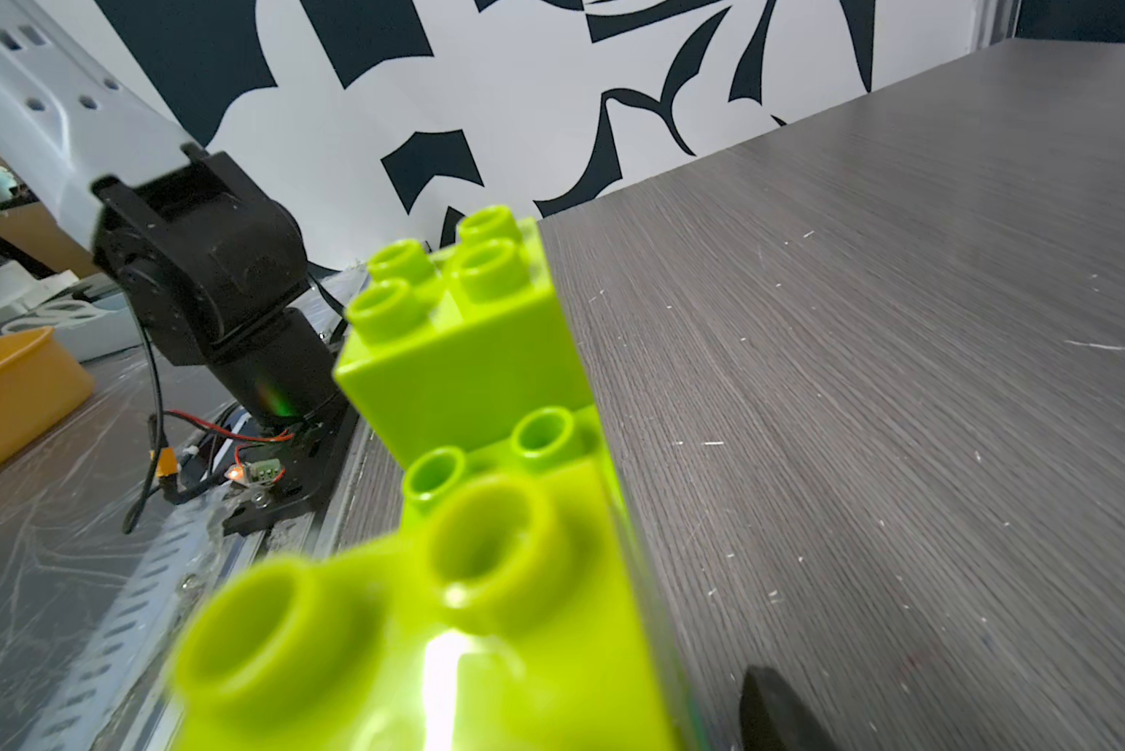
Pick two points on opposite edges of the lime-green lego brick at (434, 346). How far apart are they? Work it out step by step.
True size ≈ 3.2 cm
Opposite edges: (339, 383), (557, 299)
Apparent size = √((557 - 339)² + (383 - 299)²) = 234 px
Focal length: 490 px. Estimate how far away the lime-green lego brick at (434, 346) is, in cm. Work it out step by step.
Distance = focal length · true size / apparent size = 490 · 3.2 / 234 = 6.7 cm
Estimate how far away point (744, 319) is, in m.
0.307
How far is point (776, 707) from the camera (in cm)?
7.9
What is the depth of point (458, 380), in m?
0.069
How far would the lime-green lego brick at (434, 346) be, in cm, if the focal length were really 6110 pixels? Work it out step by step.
Distance = focal length · true size / apparent size = 6110 · 3.2 / 234 = 83.6 cm
